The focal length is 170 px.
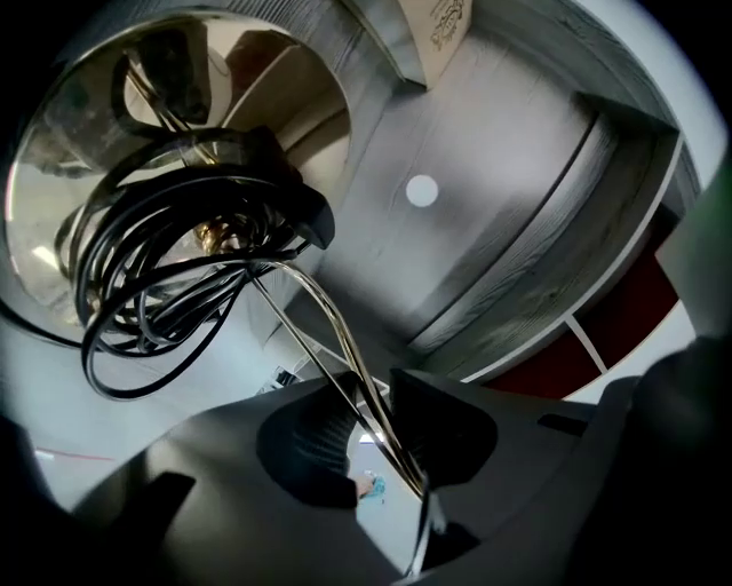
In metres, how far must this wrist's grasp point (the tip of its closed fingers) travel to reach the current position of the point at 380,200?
0.266

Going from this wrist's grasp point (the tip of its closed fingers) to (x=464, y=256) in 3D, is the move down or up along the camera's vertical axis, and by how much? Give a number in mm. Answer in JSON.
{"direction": "up", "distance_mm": 112}

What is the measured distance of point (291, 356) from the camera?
0.329 meters

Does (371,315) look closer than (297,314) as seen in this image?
No

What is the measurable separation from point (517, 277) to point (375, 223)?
10.51 inches

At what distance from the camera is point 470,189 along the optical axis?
0.715 feet

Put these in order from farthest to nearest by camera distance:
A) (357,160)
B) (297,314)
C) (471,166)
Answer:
(297,314) > (357,160) > (471,166)

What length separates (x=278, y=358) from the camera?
0.331m

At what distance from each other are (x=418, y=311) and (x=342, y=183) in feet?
0.949

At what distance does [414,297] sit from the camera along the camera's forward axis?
351 millimetres

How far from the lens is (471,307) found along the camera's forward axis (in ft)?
0.990

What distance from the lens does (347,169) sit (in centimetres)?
24.2

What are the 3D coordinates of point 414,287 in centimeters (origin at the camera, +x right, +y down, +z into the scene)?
(9.3, -0.6, 34.0)

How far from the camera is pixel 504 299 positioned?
255 mm

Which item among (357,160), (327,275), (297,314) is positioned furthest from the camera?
(327,275)

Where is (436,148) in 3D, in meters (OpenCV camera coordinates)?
(0.101, -0.213, 0.204)

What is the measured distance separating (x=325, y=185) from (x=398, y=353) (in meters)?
0.373

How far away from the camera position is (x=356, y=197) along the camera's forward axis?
285mm

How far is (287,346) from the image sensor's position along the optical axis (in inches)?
13.20

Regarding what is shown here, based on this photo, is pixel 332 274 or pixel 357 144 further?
pixel 332 274

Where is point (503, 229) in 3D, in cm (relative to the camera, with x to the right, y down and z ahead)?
(21.6, -9.8, 22.5)

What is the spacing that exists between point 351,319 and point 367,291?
0.082m

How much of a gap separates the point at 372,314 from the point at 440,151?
0.352 metres

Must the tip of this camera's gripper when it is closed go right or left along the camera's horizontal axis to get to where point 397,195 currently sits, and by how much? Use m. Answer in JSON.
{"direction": "right", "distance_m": 0.040}

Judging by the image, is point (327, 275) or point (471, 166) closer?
point (471, 166)

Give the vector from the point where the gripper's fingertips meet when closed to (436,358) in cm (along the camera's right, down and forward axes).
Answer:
(14.7, 10.3, 25.6)

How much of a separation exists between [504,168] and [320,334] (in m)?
0.435
